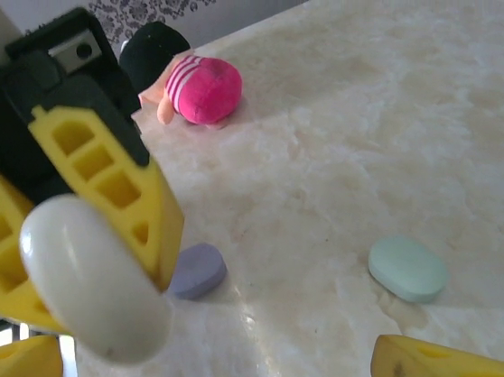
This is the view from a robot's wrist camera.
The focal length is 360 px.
Query: Which image half, left or right, should the arm drop a lid in so it shares a side with the mint case at pixel (407, 268)?
Result: Right.
Query: Is the left half of the image free of the white case at pixel (93, 275)?
Result: No.
